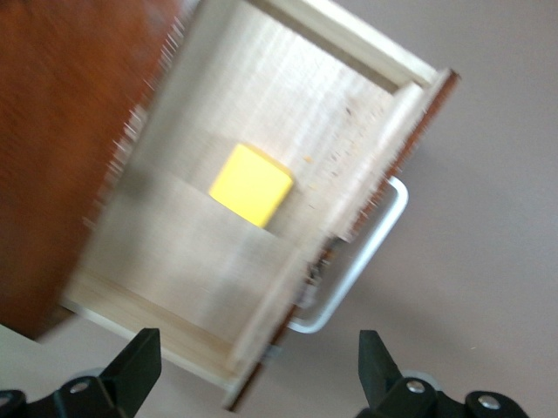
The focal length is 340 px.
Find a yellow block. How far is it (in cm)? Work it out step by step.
Location: (253, 183)
Opposite edges: (224, 165), (280, 203)
Size in the image = √((280 - 224)² + (203 - 165)²) = 68 px
Actual size ≈ 5.3 cm
Distance = focal length · actual size / size in the image = 340 · 5.3 / 68 = 26.5 cm
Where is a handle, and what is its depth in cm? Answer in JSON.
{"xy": [309, 326], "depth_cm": 31.9}
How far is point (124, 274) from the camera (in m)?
0.336
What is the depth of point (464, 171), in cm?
41.1
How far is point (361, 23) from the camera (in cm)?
23.3
